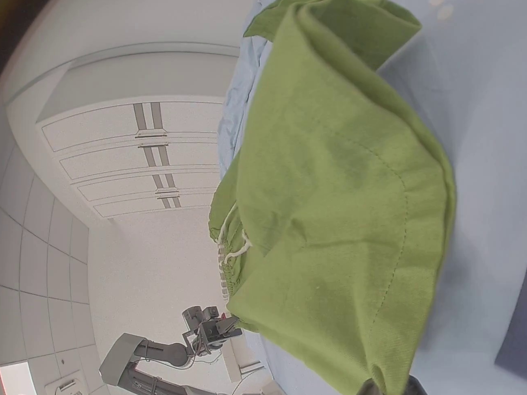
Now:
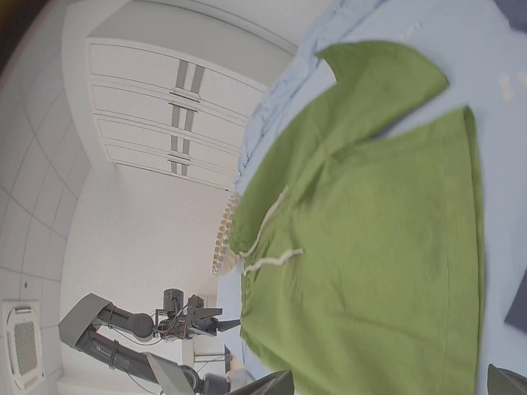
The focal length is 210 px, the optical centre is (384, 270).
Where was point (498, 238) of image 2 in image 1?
[474, 242]
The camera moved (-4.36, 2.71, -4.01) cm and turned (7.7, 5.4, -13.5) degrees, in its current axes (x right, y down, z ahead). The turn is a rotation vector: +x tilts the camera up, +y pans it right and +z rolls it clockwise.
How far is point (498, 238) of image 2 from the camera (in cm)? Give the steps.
In image 1: (474, 242)
Lens distortion: too large to triangulate
Depth: about 12.1 cm
